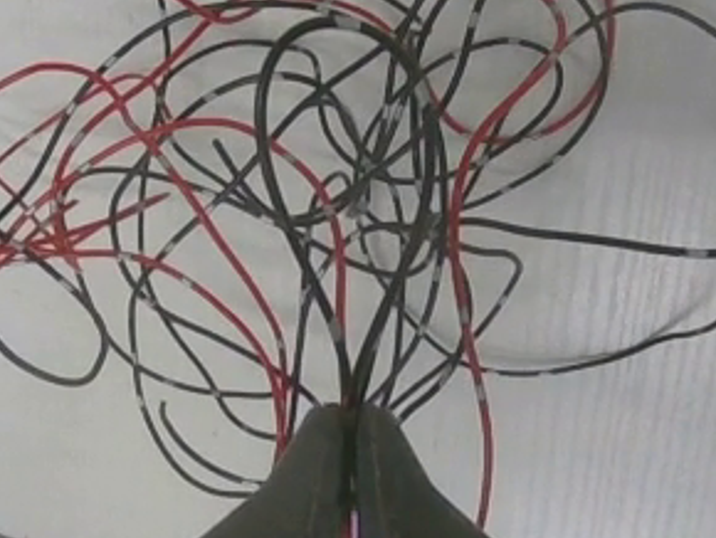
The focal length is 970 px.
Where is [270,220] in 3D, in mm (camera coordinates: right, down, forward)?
(-23, -13, 258)

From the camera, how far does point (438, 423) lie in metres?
0.259

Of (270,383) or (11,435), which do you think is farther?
(11,435)

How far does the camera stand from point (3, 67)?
10.83 inches

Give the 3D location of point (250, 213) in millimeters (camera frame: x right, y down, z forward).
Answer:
(-29, -15, 260)

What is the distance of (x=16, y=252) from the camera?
0.976ft

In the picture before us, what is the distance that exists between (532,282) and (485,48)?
5.7cm

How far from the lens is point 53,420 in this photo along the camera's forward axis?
31.6 cm

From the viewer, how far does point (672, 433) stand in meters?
0.234

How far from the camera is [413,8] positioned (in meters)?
0.224

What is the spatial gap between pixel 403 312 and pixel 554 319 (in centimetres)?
3.9

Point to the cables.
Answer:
(376,141)

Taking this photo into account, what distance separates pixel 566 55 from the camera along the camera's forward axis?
0.704 ft

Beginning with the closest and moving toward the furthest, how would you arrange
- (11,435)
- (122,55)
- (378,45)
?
(378,45) < (122,55) < (11,435)

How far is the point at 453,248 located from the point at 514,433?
0.052 m

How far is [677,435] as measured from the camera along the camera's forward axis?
0.234m

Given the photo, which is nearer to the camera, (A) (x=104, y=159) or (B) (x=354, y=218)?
(B) (x=354, y=218)

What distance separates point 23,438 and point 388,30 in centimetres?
19.2
